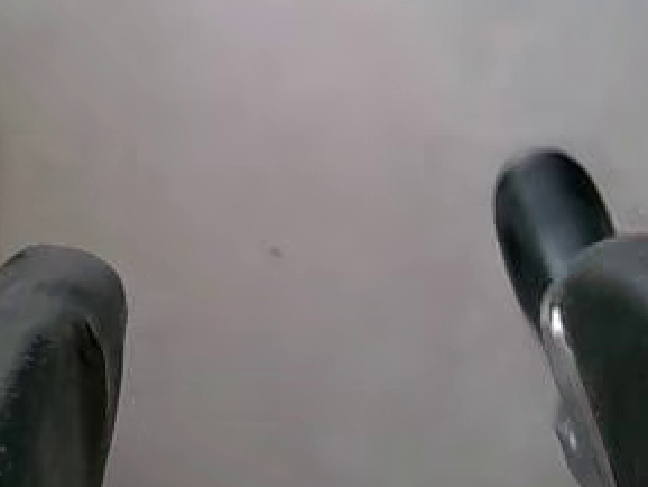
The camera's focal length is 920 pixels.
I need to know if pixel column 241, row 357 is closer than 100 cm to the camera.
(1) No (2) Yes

(2) Yes

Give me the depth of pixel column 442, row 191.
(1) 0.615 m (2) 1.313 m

(1) 0.615 m

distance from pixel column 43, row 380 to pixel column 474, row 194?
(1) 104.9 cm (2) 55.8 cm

(2) 55.8 cm

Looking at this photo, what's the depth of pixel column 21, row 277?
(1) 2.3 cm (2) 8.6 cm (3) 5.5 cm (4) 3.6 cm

(2) 8.6 cm

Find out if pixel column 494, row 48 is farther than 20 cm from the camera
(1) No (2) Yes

(2) Yes

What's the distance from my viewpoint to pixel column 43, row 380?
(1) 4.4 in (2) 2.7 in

(2) 2.7 in

